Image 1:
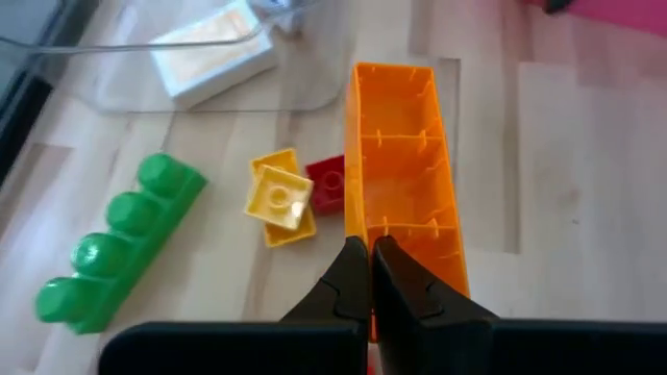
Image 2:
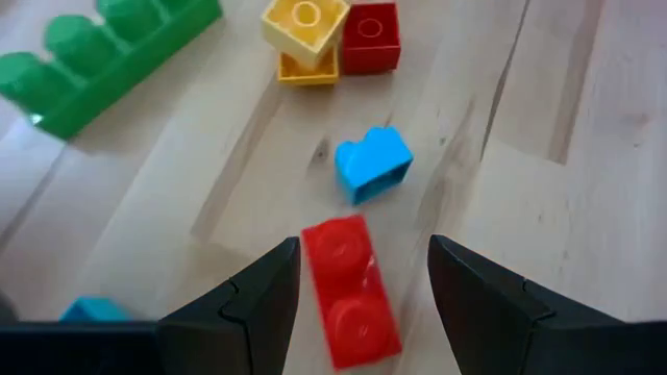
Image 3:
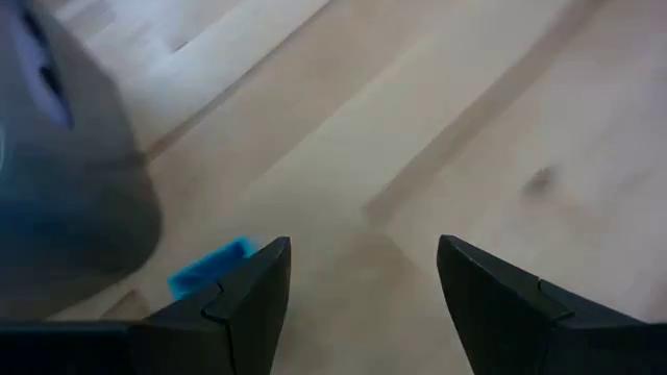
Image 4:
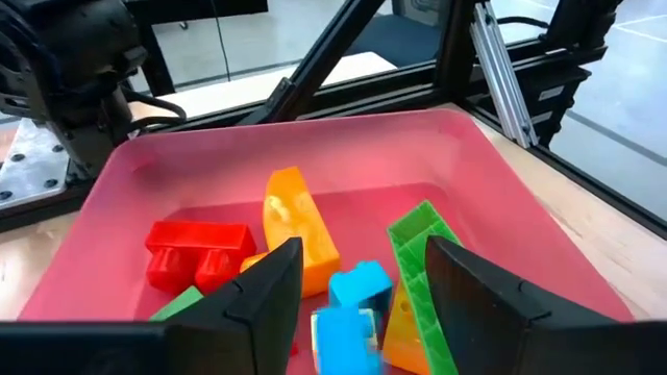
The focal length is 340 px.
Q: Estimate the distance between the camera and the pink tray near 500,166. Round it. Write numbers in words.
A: Twenty-one centimetres
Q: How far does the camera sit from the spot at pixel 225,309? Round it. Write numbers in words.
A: Six centimetres
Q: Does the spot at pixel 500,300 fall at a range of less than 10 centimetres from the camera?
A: Yes
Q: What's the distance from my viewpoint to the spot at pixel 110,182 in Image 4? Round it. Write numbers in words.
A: Twenty-one centimetres
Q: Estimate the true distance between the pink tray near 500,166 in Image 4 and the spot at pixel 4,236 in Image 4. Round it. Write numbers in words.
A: Thirty-seven centimetres
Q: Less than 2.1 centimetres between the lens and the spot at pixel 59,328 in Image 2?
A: No
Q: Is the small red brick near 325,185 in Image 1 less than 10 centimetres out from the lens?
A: No
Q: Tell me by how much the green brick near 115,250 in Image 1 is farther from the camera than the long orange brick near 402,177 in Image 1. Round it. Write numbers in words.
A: Eight centimetres
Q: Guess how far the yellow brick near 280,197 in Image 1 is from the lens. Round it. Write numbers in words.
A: Twenty centimetres
